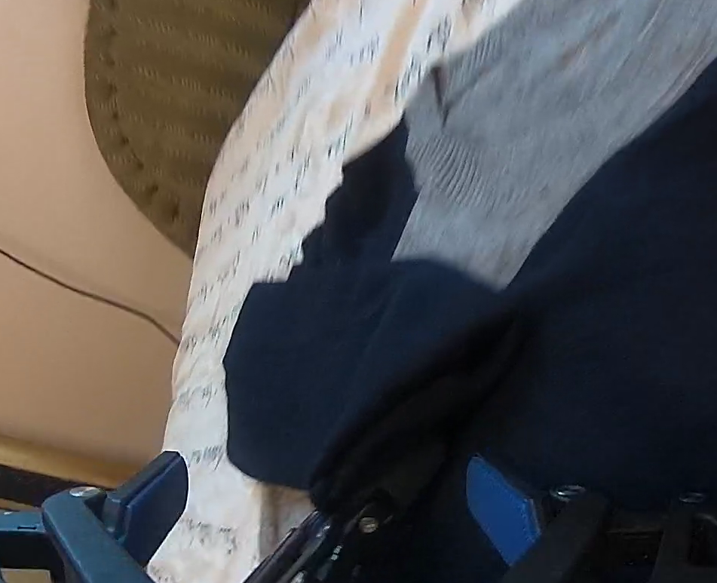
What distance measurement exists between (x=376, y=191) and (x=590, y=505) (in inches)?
8.99

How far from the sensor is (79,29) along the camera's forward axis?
78.3 centimetres

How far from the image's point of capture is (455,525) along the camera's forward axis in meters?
0.143

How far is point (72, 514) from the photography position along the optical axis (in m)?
0.076

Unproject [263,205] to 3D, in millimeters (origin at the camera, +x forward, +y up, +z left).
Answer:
(509, 79, 86)

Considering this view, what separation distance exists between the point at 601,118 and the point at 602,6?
5.1 cm

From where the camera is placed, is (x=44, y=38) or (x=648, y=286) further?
(x=44, y=38)

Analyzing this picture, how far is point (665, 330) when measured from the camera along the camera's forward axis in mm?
119

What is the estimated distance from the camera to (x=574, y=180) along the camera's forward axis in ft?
0.550

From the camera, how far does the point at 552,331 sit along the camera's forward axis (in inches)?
6.01

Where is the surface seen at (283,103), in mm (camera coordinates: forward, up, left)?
(547, 191, 74)

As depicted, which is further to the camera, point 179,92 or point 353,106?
point 179,92

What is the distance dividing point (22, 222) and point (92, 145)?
0.189 meters

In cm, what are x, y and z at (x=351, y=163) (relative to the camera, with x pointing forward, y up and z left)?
(31.8, 7.3, 0.4)

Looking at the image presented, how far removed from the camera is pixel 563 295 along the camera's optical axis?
0.151m

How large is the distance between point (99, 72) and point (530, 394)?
2.889 feet

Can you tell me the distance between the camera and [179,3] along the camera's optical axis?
77.6cm

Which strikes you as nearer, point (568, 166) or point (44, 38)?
point (568, 166)

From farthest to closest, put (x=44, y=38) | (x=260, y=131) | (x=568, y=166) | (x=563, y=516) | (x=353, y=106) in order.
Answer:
(x=44, y=38)
(x=260, y=131)
(x=353, y=106)
(x=568, y=166)
(x=563, y=516)

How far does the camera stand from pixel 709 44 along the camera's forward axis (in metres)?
0.127

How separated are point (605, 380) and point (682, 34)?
107 mm

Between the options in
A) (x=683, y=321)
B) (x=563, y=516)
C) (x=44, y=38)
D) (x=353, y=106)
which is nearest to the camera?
(x=563, y=516)

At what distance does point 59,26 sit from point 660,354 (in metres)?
0.980
